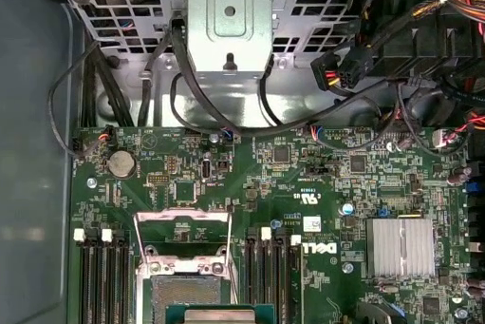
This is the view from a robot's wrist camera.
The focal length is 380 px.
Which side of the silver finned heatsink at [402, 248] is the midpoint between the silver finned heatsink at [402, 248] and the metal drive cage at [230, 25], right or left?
left
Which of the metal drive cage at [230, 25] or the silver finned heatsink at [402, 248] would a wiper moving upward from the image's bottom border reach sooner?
the silver finned heatsink
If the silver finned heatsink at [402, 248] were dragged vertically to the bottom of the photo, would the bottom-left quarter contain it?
no
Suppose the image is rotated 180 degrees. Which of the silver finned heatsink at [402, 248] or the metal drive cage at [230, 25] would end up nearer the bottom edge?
the metal drive cage
